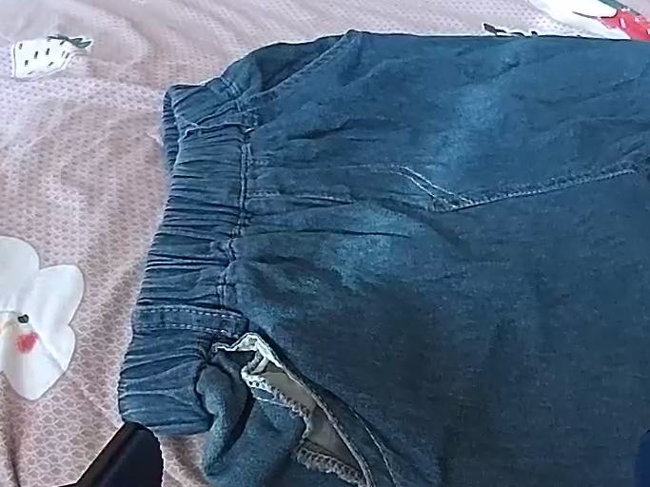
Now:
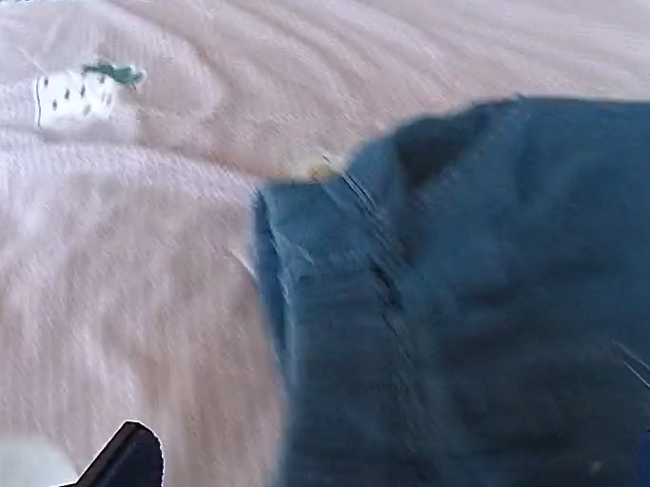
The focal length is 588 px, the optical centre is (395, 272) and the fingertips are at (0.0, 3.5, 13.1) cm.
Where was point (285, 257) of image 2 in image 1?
[181, 128]
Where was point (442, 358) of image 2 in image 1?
[272, 166]
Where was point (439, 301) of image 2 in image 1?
[275, 139]
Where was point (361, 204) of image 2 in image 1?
[230, 93]
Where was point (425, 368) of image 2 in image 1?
[260, 169]
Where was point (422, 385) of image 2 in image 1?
[256, 177]
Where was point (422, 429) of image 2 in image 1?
[253, 196]
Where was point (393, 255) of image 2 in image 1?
[249, 118]
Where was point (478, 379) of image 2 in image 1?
[295, 176]
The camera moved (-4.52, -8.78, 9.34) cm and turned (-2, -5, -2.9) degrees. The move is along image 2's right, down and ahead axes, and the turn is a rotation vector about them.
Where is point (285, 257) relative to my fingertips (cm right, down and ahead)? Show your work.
Same point in image 1: (181, 128)
Lens distortion: too large to triangulate
Estimated depth ≈ 20.3 cm
Right of the camera = (x - centre x) * depth / focal length = (285 - 395) * 20.3 / 588 = -3.8 cm
Down from the camera = (y - centre y) * depth / focal length = (257 - 272) * 20.3 / 588 = -0.5 cm
Offset = (right, down, depth) - fingertips = (-3.8, -0.5, 20.3) - (0.0, 3.5, 13.1) = (-3.8, -4.0, 7.2) cm
Would the fingertips close on that exact spot? no
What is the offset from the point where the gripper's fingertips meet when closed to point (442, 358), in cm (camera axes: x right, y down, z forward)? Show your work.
Same point in image 1: (272, 166)
Lens distortion: small
Without the rotation = (272, 166) rotated by (2, 5, 2.9) degrees = (330, 142)
Parallax in y = 142 - 358 = -216 px
Pixels from centre = 142 - 272 = -130 px
Depth = (focal length * move down - pixels from centre * move ahead) / parallax = (588 * (-8.78) - (-130) * 9.34) / (-216) = (-5162.64 - (-1214.2)) / (-216) = -3948.44 / (-216) = 18.3 cm
Right of the camera = (x - centre x) * depth / focal length = (442 - 395) * 18.3 / 588 = 1.5 cm
Down from the camera = (y - centre y) * depth / focal length = (358 - 272) * 18.3 / 588 = 2.7 cm
Offset = (right, down, depth) - fingertips = (1.5, 2.7, 18.3) - (0.0, 3.5, 13.1) = (1.5, -0.8, 5.2) cm
Would the fingertips close on that exact spot? no
